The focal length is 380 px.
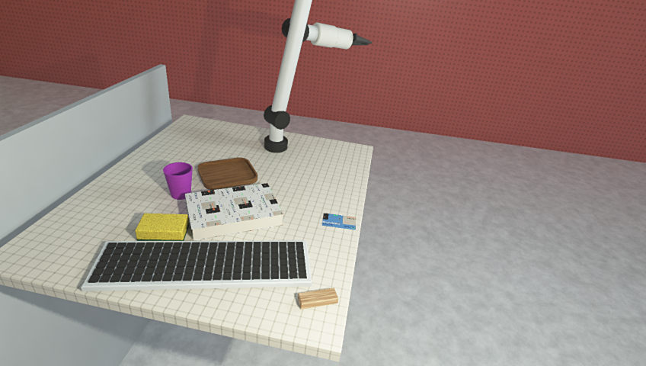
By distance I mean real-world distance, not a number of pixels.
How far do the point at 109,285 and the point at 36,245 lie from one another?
22.8 cm

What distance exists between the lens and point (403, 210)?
8.123 feet

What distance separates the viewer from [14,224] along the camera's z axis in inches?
34.56

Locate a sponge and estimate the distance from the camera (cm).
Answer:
(162, 227), 84.1 cm

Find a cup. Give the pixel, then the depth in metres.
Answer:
(178, 182), 0.952 metres

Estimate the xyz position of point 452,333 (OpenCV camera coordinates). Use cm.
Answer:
(57.6, 67.1, 169.2)

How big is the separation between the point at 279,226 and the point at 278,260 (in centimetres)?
13.6

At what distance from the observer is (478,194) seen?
2.73 metres

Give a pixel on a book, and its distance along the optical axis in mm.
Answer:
(232,210), 914 mm

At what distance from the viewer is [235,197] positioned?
963mm

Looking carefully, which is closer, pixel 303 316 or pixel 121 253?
pixel 303 316

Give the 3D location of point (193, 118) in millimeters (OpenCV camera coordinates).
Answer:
(-485, -242, 1426)

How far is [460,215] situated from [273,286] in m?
1.99

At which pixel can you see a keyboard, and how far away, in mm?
(199,265), 777 mm

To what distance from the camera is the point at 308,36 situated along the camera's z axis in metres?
1.19

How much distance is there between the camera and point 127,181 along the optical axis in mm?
1037

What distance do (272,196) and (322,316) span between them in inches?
14.40

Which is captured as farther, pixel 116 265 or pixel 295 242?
pixel 295 242

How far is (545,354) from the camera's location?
1.65 meters

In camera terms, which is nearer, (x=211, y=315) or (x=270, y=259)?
(x=211, y=315)

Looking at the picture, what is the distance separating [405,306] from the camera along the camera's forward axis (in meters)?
1.79
